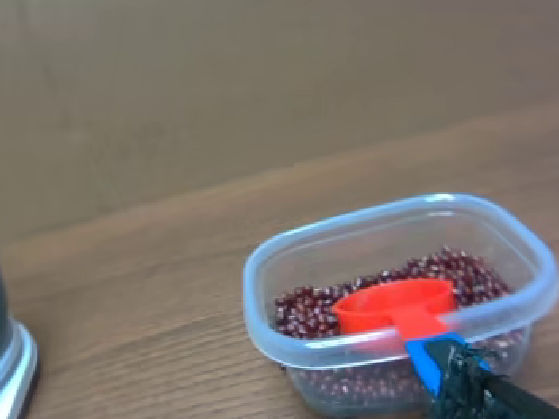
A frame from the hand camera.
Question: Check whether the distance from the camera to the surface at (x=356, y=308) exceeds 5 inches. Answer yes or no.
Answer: Yes.

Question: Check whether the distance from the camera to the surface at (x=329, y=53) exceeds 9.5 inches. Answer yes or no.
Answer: Yes.

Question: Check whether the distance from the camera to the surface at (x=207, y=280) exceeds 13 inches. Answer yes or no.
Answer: Yes.

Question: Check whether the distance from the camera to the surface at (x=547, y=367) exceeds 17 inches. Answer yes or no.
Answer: No.

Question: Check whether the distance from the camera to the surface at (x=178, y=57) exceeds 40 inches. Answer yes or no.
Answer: No.

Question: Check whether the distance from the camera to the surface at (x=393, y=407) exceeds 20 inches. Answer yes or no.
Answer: No.

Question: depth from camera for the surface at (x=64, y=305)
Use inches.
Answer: 18.5 inches.

